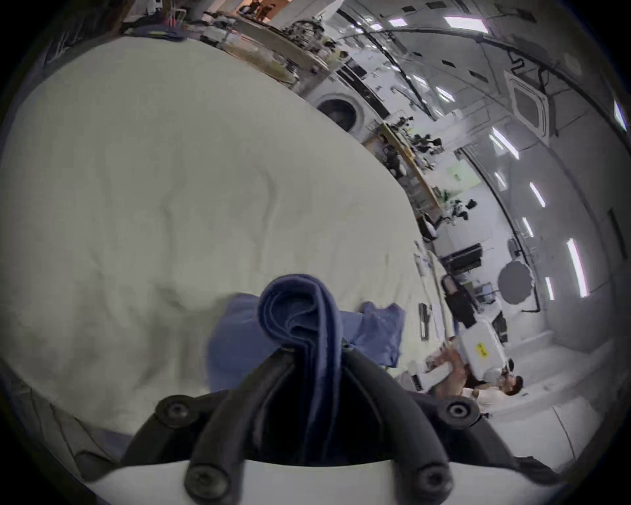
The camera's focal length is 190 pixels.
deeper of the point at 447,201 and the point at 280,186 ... The point at 447,201
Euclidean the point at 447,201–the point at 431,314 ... 411.8cm
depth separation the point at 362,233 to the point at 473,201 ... 258.1cm
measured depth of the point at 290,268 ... 32.5cm
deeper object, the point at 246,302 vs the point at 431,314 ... The point at 431,314
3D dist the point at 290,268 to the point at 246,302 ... 10.4cm
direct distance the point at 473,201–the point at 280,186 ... 465.4cm
